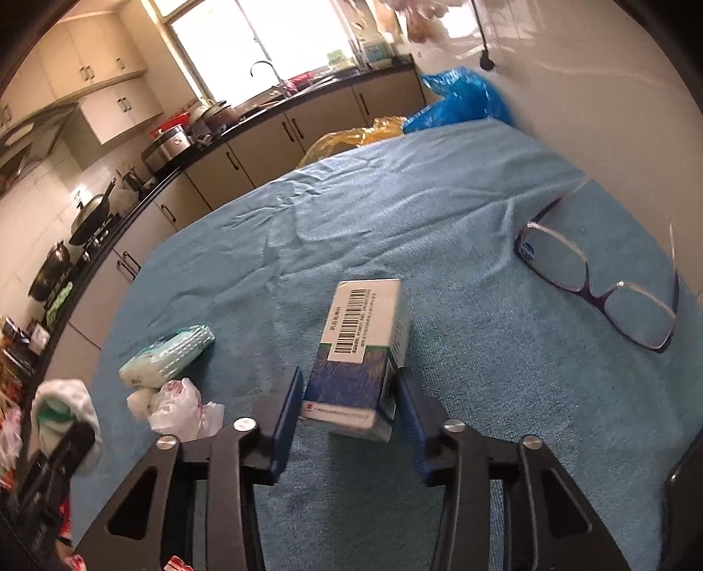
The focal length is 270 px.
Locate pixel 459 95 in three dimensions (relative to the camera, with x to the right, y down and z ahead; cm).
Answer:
(28.6, -52.7, 48.6)

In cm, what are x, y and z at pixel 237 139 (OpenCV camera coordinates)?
(-60.3, -91.3, 120.8)

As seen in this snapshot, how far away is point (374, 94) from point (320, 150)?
0.603 m

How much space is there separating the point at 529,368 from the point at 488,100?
2.113ft

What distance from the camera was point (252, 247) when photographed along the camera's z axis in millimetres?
282

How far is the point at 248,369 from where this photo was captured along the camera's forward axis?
6.96 inches

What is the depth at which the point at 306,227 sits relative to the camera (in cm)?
26.6

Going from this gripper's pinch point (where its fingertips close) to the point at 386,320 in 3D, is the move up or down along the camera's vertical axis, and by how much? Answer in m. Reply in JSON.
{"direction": "up", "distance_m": 0.028}

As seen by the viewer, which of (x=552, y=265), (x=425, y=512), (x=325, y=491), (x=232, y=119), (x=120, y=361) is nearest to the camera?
(x=425, y=512)

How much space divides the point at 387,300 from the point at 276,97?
1916mm

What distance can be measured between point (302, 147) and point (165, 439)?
1507 millimetres

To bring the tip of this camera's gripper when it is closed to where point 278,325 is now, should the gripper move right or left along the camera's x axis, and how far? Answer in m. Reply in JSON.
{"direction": "left", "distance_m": 0.051}

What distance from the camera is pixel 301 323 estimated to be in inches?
7.31

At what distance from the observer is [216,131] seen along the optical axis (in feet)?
4.474

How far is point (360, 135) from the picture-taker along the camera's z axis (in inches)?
29.44

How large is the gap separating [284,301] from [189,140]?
5.803 feet

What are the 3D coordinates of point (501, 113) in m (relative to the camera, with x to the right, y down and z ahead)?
(0.359, -0.439, 0.427)

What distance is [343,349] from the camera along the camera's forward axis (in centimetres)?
12.1

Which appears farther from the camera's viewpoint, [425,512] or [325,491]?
[325,491]

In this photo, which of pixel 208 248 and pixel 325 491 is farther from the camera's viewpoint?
pixel 208 248

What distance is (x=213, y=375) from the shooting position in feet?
0.605

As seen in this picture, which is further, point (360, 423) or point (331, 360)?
point (331, 360)

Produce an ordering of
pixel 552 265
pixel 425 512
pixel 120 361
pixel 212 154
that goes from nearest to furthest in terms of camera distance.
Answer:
pixel 425 512, pixel 552 265, pixel 120 361, pixel 212 154

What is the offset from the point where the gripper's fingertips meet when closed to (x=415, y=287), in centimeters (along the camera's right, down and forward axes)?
(4.4, -4.7, 4.3)

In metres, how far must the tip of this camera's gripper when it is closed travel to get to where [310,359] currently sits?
0.042

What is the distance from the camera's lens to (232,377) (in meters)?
0.178

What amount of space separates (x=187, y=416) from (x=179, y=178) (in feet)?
5.451
